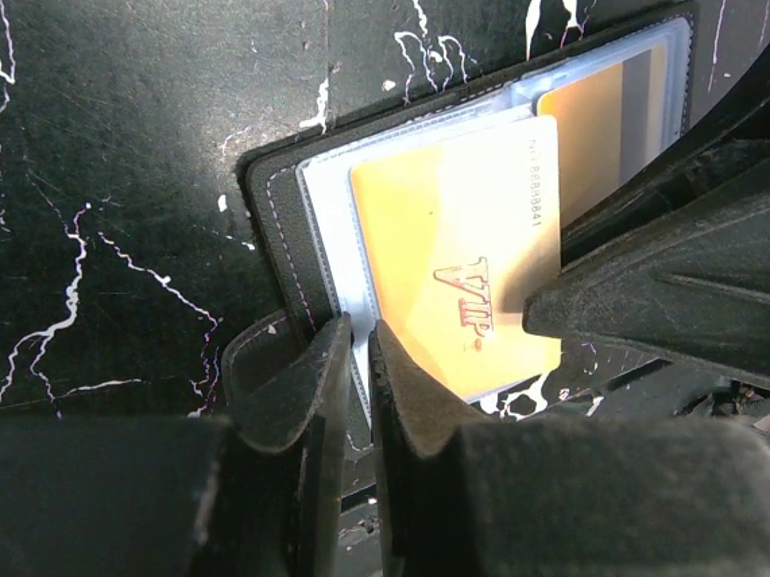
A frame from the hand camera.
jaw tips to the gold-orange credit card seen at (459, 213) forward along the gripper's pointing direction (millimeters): 19
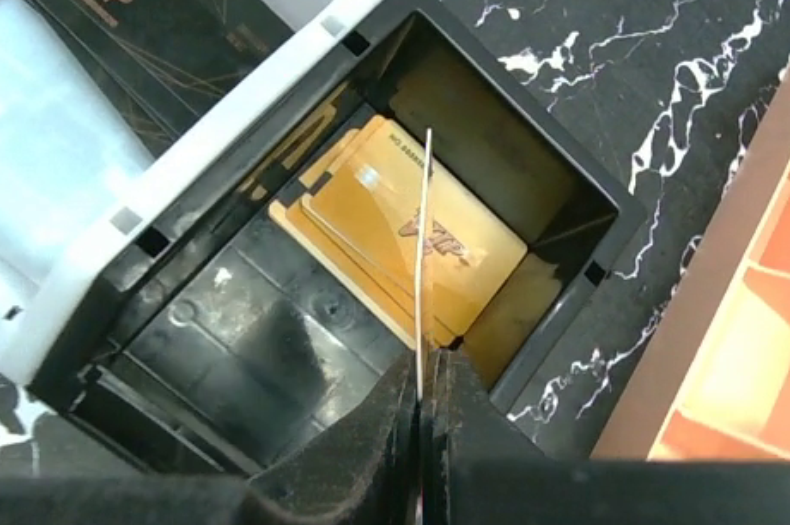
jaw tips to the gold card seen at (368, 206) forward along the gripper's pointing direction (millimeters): 124
